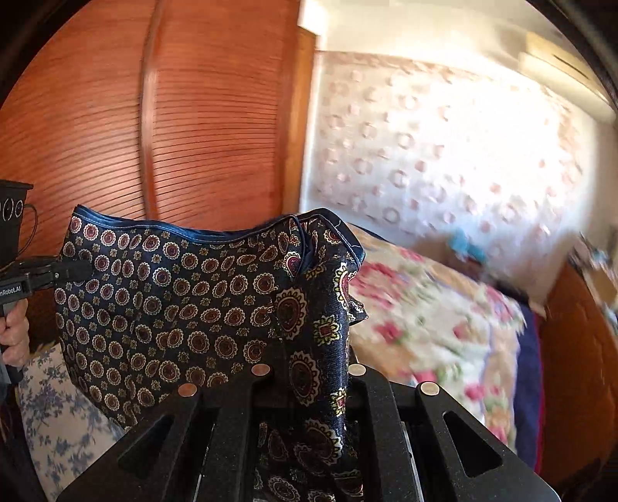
**camera to the wooden louvred wardrobe near (185, 128) distance pls
Tell me briefly.**
The wooden louvred wardrobe near (185, 128) sits about 75 centimetres away.

**Which would the camera see as farther away: point (509, 308) or point (212, 108)? Tell me briefly.**
It would be point (509, 308).

**Tell me which of point (455, 115) and point (385, 191) is more distant from the lens. Tell me briefly.**
My answer is point (385, 191).

**From the camera's viewpoint, is point (374, 229) closer in than point (403, 187)?**
No

